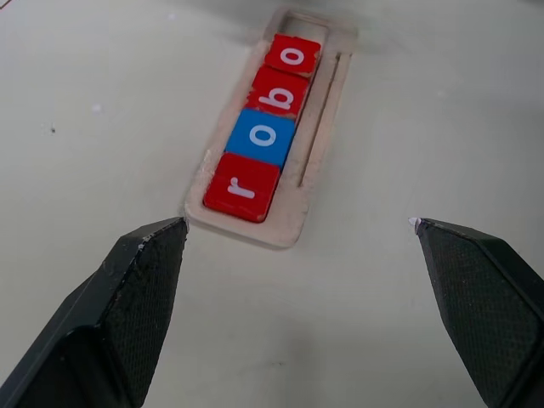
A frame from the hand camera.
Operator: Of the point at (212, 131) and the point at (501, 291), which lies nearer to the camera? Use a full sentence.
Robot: Between the point at (501, 291) and the point at (212, 131), the nearer to the camera turns out to be the point at (501, 291).
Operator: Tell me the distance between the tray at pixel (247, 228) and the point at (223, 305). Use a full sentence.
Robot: The actual distance between the tray at pixel (247, 228) and the point at (223, 305) is close to 1.5 inches.
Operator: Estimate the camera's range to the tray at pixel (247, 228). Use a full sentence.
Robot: The tray at pixel (247, 228) is at a depth of 6.5 inches.
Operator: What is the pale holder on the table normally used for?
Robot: It is used to hold small tiles in a row.
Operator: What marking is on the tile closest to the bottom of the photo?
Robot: It has a white lowercase letter "r" on it.
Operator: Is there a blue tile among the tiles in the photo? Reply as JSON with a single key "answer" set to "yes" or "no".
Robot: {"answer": "yes"}
